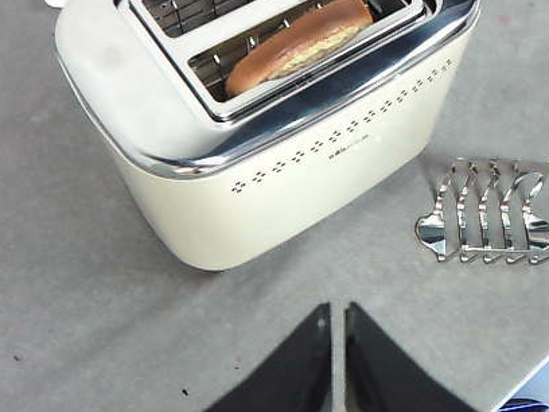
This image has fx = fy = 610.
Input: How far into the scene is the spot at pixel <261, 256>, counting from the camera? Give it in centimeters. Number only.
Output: 49.5
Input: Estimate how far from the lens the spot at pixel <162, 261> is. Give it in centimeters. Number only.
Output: 49.8
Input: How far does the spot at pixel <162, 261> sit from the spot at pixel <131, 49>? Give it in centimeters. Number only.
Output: 19.8
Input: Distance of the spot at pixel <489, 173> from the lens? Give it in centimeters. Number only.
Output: 52.1
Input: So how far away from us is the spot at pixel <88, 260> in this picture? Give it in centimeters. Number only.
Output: 50.1
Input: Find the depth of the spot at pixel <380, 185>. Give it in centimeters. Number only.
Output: 51.8
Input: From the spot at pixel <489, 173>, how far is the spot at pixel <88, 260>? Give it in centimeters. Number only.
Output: 34.2
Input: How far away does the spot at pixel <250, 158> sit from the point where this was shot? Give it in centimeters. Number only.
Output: 33.2
